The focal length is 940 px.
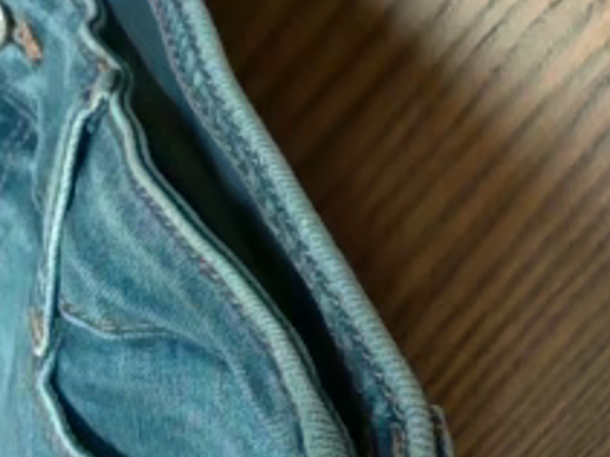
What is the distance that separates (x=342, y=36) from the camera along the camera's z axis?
0.212 metres

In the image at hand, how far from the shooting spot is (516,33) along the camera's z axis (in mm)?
198

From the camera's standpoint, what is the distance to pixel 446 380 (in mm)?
217

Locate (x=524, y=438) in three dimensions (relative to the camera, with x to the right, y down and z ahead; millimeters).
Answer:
(51, 48, 212)

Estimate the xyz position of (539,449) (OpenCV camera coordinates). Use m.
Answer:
(0.054, 0.051, 0.211)

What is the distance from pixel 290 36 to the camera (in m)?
0.217

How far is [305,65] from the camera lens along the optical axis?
8.53 inches

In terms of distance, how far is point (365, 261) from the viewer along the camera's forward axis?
0.719 feet

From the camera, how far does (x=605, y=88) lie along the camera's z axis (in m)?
0.194

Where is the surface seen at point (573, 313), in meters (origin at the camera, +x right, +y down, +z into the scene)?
(0.060, 0.019, 0.204)

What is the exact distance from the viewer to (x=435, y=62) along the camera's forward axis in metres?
0.206

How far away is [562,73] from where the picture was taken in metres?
0.196
